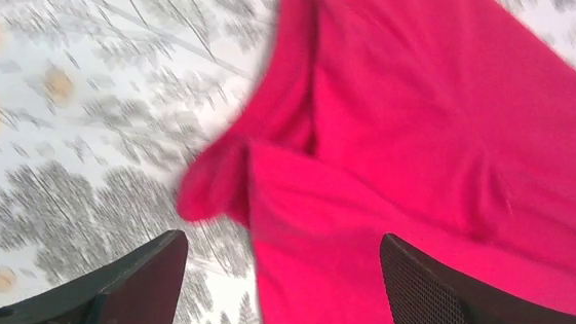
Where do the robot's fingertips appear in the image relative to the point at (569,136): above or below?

below

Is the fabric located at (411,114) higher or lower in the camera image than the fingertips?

higher

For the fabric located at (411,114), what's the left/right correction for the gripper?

right 0.086 m

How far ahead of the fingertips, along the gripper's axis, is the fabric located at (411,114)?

about 0.130 m

